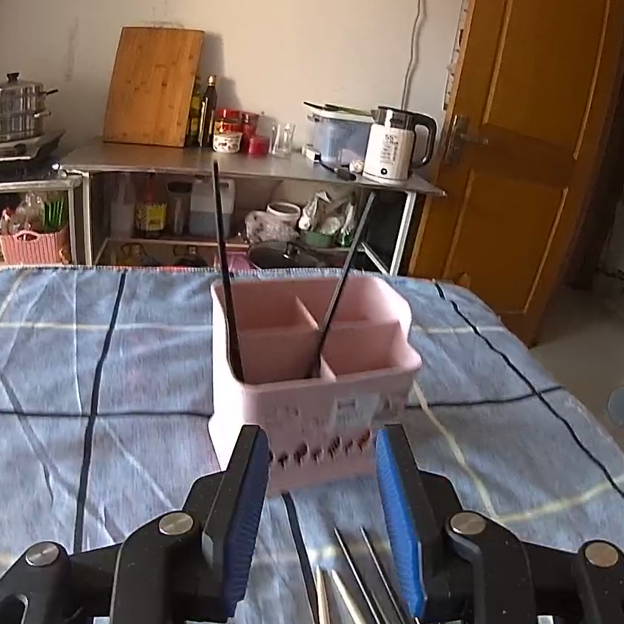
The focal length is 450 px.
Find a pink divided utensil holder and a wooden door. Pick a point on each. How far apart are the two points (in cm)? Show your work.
Pink divided utensil holder: pixel (317, 386), depth ≈ 30.3 cm
Wooden door: pixel (529, 116), depth ≈ 144.4 cm
Offset across the image ≈ 111.7 cm
Depth offset = 144.4 − 30.3 = 114.1 cm
Distance = √(offset across the image² + depth offset²) = √(111.7² + 114.1²) = 159.7 cm
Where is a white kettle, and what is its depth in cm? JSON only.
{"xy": [394, 145], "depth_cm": 129.4}
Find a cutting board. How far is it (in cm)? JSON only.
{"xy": [156, 86], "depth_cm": 135.0}
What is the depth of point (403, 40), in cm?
153.1
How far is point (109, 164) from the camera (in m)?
1.103
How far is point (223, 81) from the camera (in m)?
1.460
